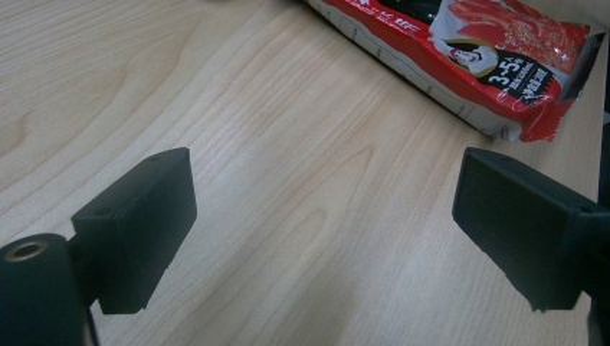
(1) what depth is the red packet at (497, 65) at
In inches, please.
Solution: Approximately 7 in.
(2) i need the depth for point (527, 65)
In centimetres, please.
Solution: Approximately 17 cm.
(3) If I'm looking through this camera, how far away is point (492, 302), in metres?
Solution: Approximately 0.14 m.
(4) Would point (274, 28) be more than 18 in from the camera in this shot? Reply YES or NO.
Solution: NO.
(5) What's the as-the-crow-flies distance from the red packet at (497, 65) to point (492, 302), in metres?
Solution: Approximately 0.13 m.
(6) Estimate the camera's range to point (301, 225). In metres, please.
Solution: Approximately 0.14 m.
